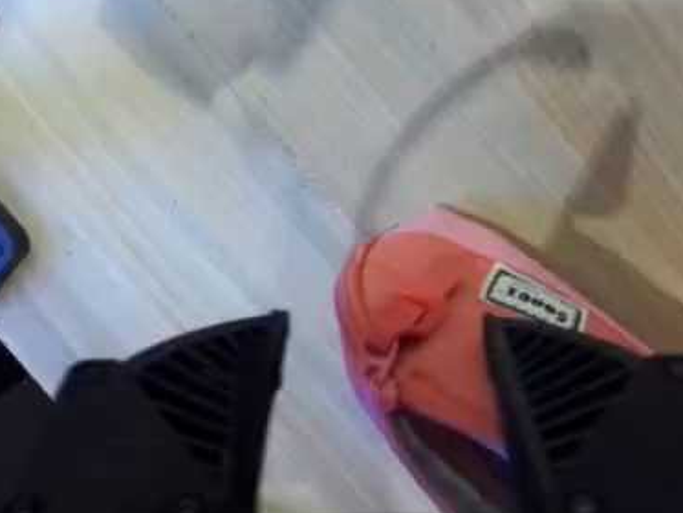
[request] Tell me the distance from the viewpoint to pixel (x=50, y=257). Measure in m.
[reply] 0.362 m
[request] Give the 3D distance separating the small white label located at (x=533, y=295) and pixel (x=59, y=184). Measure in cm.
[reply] 24.3 cm
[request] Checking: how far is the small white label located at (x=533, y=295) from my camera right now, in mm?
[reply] 233 mm
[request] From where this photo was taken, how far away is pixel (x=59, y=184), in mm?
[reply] 345 mm
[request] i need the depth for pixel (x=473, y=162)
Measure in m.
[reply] 0.263 m
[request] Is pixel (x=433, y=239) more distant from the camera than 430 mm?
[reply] no
